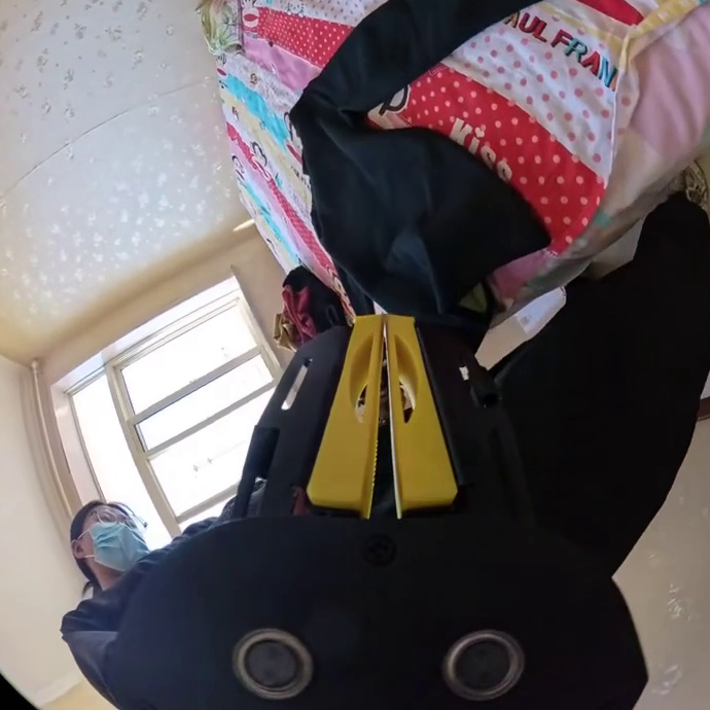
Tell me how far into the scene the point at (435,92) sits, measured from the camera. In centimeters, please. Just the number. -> 23.2
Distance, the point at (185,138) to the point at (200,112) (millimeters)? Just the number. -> 154
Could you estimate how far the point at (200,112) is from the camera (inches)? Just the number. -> 37.9
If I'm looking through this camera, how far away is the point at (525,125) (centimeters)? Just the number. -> 17.9
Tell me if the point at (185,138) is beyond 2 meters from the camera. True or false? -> False
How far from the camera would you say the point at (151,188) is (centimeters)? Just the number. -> 117.7
